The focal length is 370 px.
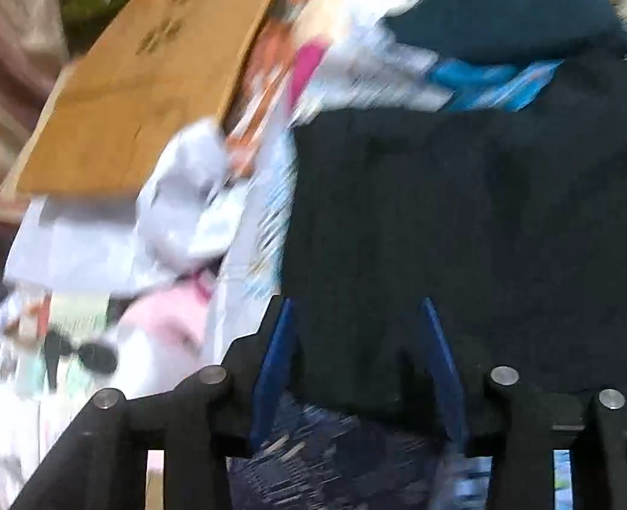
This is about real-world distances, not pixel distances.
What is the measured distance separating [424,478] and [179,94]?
0.413 metres

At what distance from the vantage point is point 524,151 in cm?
19.7

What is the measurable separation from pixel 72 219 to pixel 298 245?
414 millimetres

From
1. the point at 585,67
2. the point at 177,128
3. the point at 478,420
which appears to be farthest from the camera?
the point at 177,128

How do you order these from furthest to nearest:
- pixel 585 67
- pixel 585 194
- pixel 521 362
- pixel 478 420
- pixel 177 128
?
pixel 177 128 > pixel 585 67 > pixel 585 194 > pixel 521 362 > pixel 478 420

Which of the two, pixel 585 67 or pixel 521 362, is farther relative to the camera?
pixel 585 67

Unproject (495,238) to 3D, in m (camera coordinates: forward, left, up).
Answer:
(0.177, -0.095, 0.007)

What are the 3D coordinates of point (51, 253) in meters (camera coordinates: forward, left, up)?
(0.431, 0.377, -0.011)

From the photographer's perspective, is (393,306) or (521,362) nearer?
(521,362)

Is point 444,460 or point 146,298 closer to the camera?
point 444,460

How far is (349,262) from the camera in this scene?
0.596 ft

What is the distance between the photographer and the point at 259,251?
9.82 inches

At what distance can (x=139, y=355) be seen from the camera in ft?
0.796

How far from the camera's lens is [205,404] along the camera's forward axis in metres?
0.073

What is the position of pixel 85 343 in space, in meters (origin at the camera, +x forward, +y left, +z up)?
(0.224, 0.165, -0.067)

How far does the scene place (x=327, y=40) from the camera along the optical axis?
29.6 cm

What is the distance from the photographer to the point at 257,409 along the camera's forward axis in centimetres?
7.7

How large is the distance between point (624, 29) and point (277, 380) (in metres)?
0.395

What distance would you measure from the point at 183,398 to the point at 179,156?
0.860 ft

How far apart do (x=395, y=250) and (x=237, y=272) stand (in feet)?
0.417

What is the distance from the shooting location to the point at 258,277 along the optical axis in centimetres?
24.1

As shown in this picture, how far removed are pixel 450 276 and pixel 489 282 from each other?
2.0cm

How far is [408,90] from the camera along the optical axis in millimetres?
274
